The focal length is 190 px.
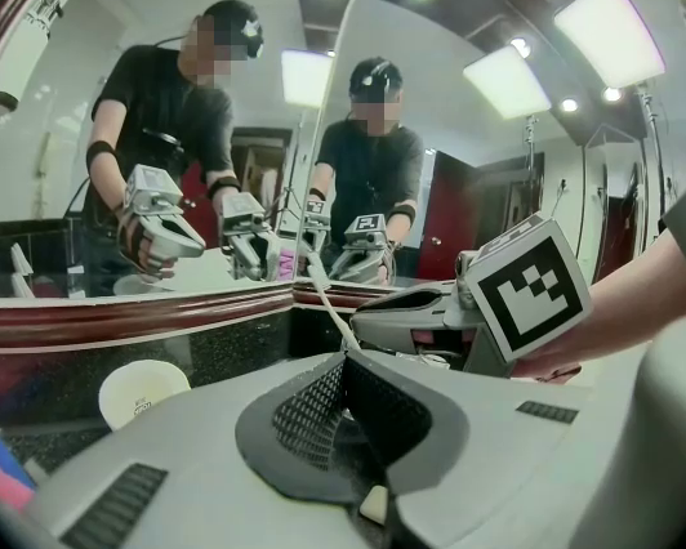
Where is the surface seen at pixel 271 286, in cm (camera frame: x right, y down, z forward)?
(-8.9, 1.6, 23.6)

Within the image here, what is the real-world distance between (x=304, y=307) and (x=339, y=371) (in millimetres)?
180

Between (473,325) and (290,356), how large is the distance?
0.27 m

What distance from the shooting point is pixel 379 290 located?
0.963ft

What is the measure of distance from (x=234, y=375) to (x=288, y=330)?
96 millimetres

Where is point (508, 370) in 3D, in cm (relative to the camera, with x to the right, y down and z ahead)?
(10.9, 6.7, 10.1)

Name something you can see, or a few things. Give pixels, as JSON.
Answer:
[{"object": "toothbrush", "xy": [323, 302]}]

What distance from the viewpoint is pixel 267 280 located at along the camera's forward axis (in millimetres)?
233

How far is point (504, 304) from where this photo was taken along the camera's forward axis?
0.300ft

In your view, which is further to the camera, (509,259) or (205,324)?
(205,324)

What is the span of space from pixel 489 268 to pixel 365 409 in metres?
0.10

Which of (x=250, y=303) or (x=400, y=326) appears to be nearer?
(x=400, y=326)

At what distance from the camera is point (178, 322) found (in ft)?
0.51

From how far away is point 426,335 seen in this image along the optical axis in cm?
14.6

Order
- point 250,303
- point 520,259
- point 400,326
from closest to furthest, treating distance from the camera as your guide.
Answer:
point 520,259 → point 400,326 → point 250,303

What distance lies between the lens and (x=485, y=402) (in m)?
0.05

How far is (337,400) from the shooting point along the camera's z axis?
97 mm

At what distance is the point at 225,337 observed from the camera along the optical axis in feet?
0.66
